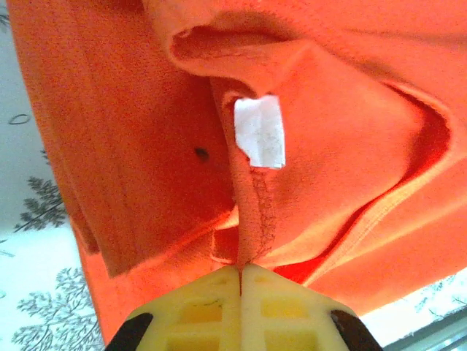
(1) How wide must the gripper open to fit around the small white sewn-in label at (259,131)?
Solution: About 1.6 cm.
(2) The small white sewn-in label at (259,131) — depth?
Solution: It's roughly 9.4 cm from the lens.
